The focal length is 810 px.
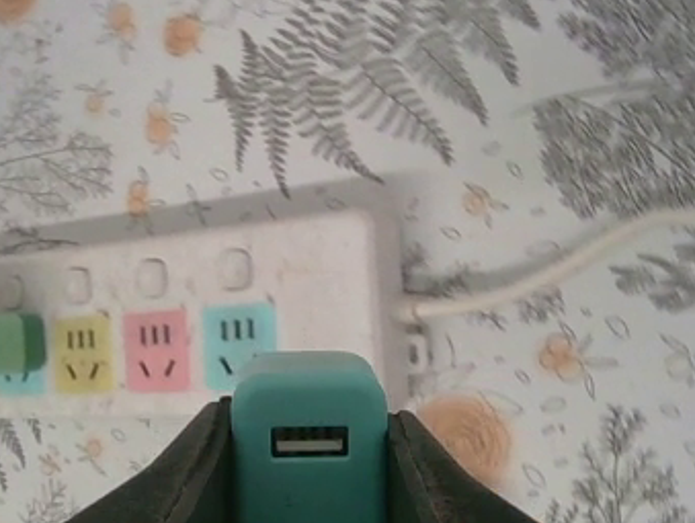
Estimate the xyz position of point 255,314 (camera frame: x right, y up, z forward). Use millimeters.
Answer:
(-37, -21, 317)

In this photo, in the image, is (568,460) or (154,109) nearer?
(568,460)

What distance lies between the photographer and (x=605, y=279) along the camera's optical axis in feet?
0.957

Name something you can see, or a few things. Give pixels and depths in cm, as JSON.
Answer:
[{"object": "teal usb plug", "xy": [306, 521], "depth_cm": 12.7}]

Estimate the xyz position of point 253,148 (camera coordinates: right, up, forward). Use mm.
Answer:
(-41, 49, 356)

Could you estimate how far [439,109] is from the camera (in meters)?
0.321

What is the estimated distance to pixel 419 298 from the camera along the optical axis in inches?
12.26

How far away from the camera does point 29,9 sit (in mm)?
417

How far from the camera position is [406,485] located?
103 millimetres

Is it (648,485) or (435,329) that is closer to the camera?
(648,485)

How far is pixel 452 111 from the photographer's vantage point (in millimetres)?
319

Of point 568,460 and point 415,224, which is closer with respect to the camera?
point 568,460

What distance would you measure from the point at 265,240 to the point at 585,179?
4.78 inches

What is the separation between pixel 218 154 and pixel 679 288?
0.655 ft

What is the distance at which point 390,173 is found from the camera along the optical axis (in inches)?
12.95

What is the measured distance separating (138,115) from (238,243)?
0.342 feet

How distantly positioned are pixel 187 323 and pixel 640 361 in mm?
176

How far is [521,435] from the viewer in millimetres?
302
